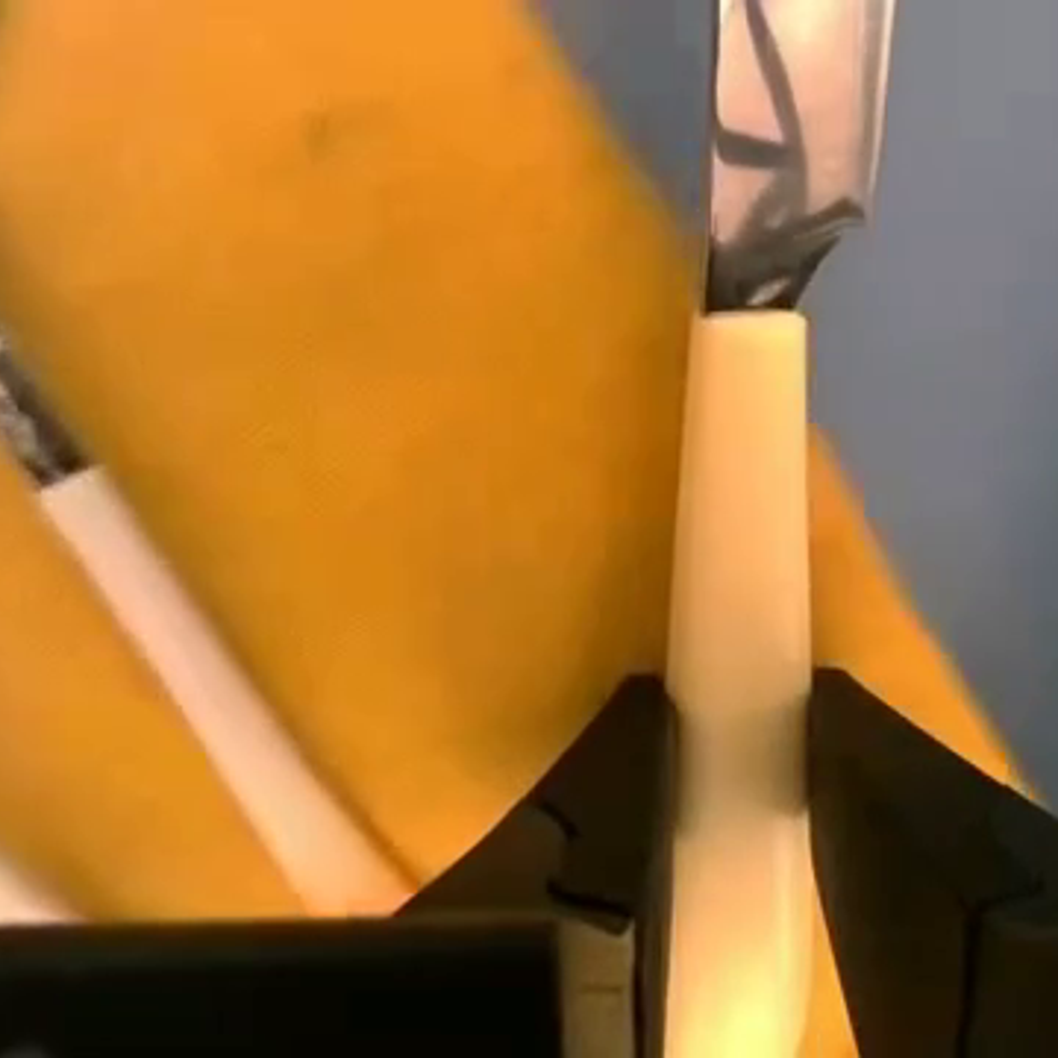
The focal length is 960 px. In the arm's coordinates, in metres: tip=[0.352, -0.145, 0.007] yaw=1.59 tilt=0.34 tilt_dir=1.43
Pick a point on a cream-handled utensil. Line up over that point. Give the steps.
Cream-handled utensil: at (750, 504)
Going straight down, the gripper lands at: (724, 704)
Offset right in the picture ≈ 0.000 m
Offset up in the picture ≈ 0.027 m
Picture right, in the arm's axes = (cos(yaw), sin(yaw)) = (cos(1.59), sin(1.59)) = (-0.019, 1.000)
Picture up, in the arm's axes = (-sin(yaw), cos(yaw)) = (-1.000, -0.019)
Move = offset right × picture right + offset up × picture up = 0.000 × (-0.019, 1.000) + 0.027 × (-1.000, -0.019) = (-0.027, -0.001) m
Target = tip + move = (0.352, -0.145) + (-0.027, -0.001) = (0.325, -0.146) m
Distance to move = √((-0.027)² + (-0.001)²) = 0.027 m
Already lined up (within 0.02 m)? 0.027 ≥ 0.02, so no
